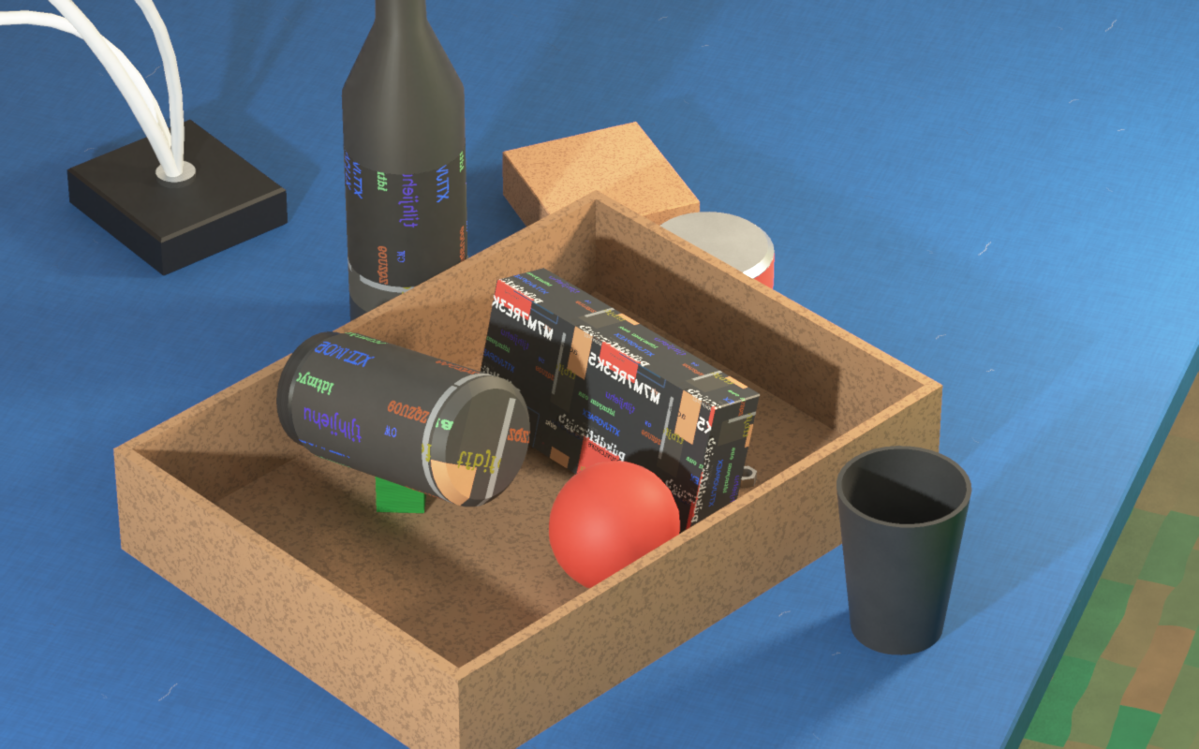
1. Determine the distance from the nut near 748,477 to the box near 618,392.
The distance is about 0.3 feet.
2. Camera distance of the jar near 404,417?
The depth is 8.5 feet.
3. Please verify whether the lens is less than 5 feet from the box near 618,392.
no
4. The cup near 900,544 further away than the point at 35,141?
no
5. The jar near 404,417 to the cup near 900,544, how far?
About 1.0 feet apart.
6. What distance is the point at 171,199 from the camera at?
It's roughly 9.6 feet from the lens.
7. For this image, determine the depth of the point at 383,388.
Close to 8.6 feet.
